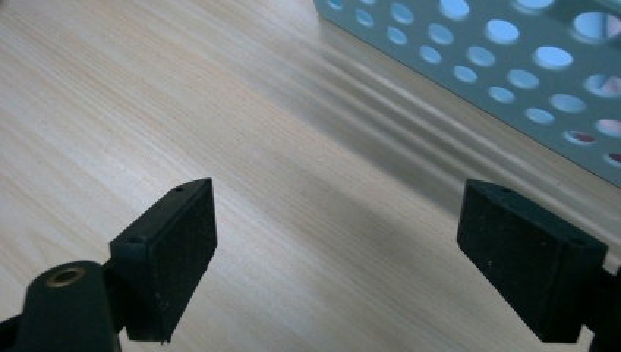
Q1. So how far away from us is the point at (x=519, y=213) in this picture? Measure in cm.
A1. Approx. 7.4 cm

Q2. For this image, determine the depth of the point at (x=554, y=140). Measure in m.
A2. Approx. 0.123 m

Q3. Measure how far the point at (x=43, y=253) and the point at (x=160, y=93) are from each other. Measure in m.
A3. Approx. 0.101 m

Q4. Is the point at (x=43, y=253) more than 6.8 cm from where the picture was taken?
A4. Yep

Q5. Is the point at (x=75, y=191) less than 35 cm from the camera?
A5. Yep

